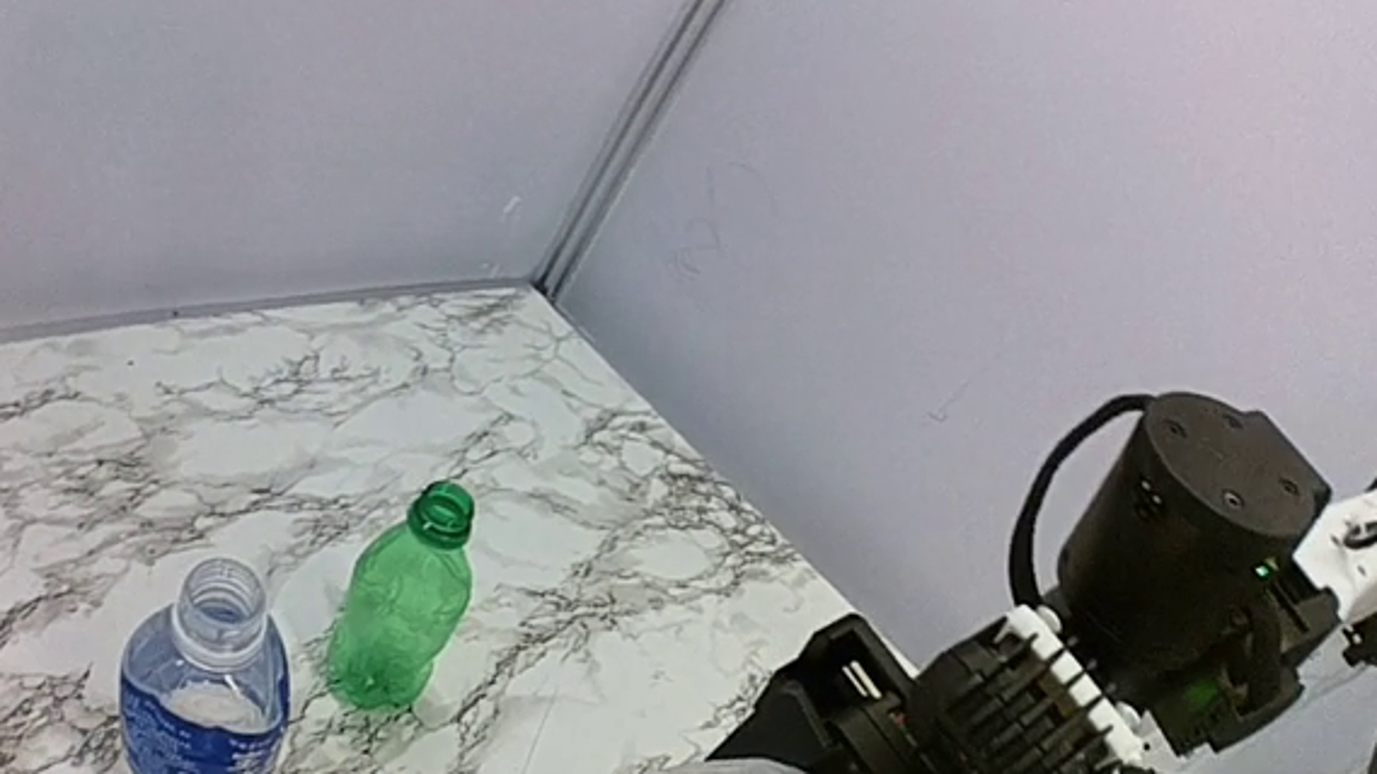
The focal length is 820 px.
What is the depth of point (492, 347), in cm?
77.2
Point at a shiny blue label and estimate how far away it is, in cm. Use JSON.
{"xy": [194, 767], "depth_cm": 22.5}
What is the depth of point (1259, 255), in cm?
56.0
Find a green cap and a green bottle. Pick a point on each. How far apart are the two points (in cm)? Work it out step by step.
Green cap: pixel (441, 513), depth: about 36.5 cm
Green bottle: pixel (410, 586), depth: about 36.9 cm
Offset across the image: about 4.1 cm
Depth offset = 36.9 - 36.5 = 0.4 cm
Straight-line distance = sqrt(offset across the image^2 + depth offset^2) = sqrt(4.1^2 + 0.4^2) = 4.1 cm
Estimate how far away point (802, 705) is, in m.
0.184
